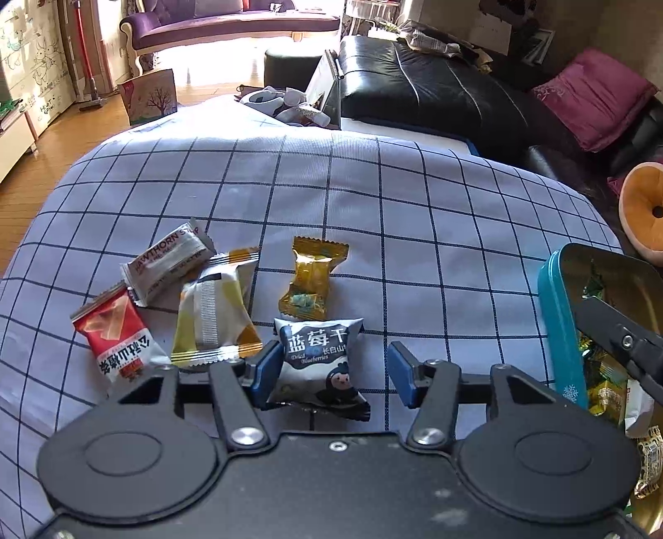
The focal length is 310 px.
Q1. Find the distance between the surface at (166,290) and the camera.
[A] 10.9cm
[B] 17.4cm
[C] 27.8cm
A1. B

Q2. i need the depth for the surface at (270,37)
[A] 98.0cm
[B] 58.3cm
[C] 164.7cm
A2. C

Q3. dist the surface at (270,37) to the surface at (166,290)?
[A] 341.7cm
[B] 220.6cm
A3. B

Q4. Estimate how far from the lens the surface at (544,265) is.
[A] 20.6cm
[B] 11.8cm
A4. A

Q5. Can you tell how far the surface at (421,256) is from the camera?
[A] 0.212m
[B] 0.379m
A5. A

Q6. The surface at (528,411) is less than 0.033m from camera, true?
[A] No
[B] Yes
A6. A

